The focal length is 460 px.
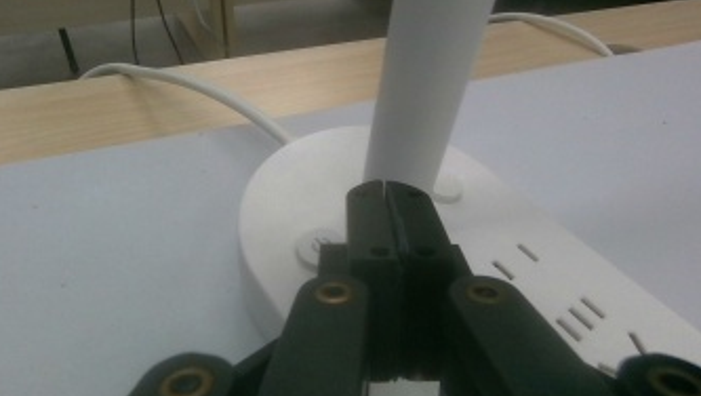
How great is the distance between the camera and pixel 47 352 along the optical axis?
139 millimetres

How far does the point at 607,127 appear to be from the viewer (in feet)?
0.855

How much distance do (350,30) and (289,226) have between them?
1.657m

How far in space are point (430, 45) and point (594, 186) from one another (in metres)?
0.159

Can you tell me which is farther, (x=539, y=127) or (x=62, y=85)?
(x=62, y=85)

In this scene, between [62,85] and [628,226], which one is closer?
[628,226]

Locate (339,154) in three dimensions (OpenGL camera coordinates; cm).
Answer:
(-0.4, 1.7, -17.6)

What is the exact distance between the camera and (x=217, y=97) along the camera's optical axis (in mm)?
225

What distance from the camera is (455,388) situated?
0.073m

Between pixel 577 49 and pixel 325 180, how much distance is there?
308 millimetres

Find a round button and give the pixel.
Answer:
(316,247)

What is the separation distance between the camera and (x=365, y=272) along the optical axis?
0.249 ft

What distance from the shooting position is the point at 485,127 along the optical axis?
0.248 m

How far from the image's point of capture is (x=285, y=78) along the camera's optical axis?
30.3cm

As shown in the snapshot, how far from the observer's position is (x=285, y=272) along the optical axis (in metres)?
0.135

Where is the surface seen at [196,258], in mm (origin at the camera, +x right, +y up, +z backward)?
(-58, -22, -170)

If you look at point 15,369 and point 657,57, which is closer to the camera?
point 15,369

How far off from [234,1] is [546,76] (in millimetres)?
1168
